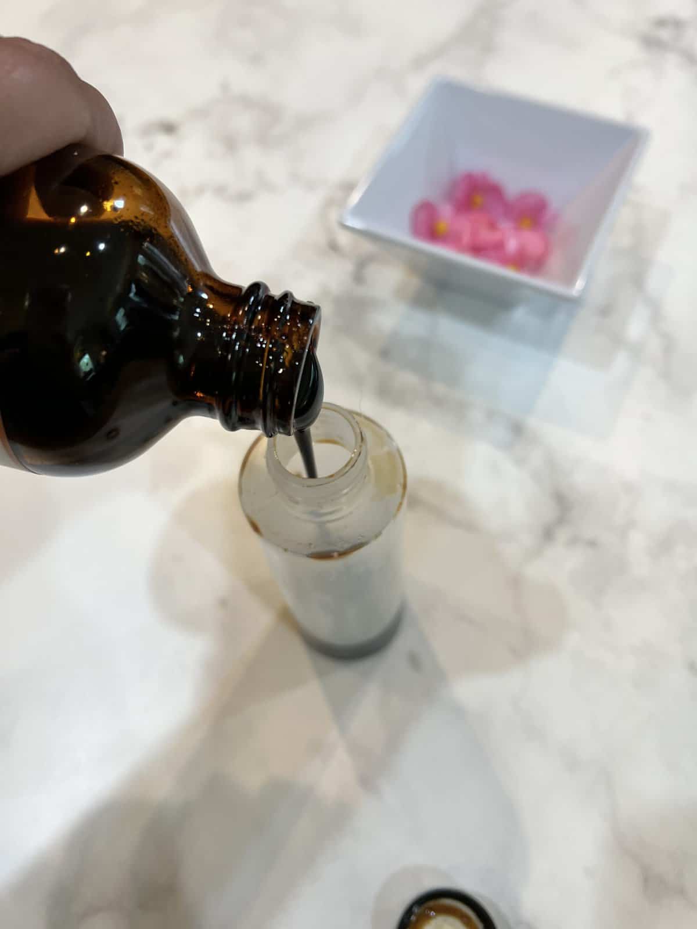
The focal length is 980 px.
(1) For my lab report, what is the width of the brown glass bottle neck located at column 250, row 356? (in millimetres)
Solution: around 28 millimetres
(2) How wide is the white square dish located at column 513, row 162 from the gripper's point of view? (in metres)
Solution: around 0.088 metres
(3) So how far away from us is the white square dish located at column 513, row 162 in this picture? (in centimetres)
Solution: around 33.2 centimetres
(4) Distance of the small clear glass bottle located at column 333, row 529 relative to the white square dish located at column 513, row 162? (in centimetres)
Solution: around 17.3 centimetres
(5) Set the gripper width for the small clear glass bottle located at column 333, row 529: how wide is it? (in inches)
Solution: around 1.3 inches
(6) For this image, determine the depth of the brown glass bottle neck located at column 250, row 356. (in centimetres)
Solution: around 17.8 centimetres
